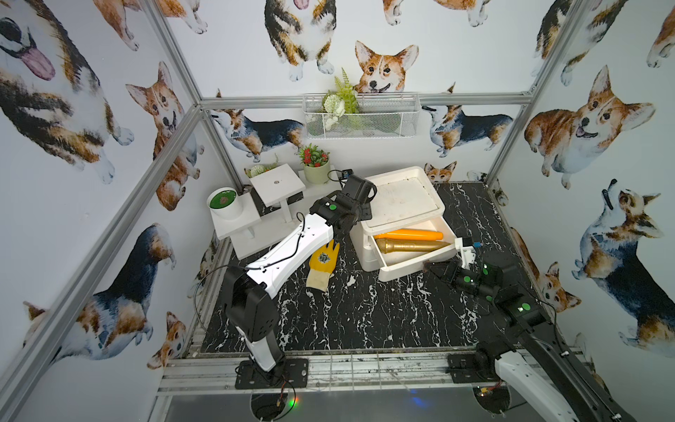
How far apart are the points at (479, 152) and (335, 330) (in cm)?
93.0
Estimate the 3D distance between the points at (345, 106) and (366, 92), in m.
0.17
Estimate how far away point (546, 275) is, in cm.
93.5
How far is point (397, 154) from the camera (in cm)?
117.0
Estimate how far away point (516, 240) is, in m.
1.09
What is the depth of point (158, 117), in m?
0.75
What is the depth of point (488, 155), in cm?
116.3
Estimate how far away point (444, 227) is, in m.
0.82
